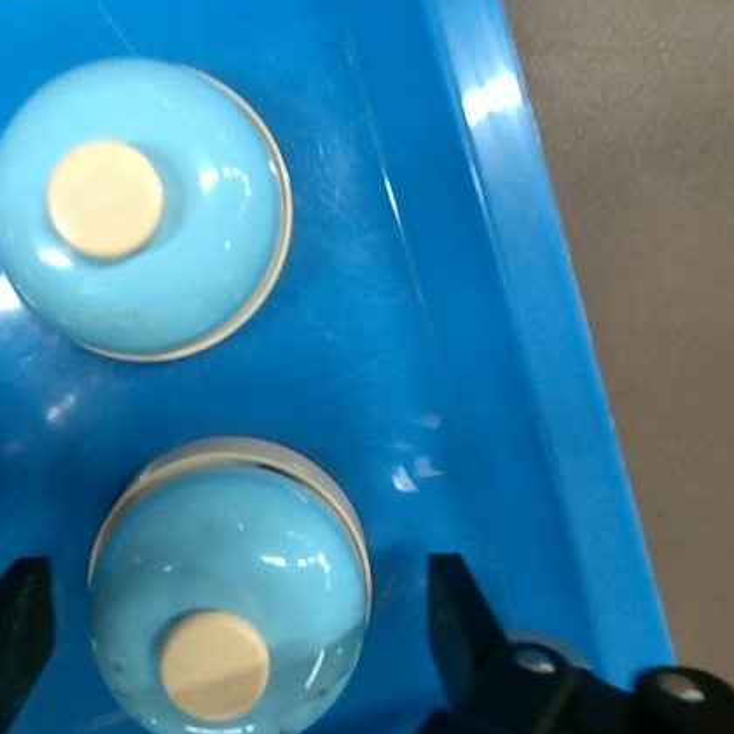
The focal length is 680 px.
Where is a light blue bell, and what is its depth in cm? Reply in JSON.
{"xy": [226, 558], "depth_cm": 12.5}
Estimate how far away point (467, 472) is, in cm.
16.0
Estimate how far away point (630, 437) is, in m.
0.161
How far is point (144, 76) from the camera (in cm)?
12.5
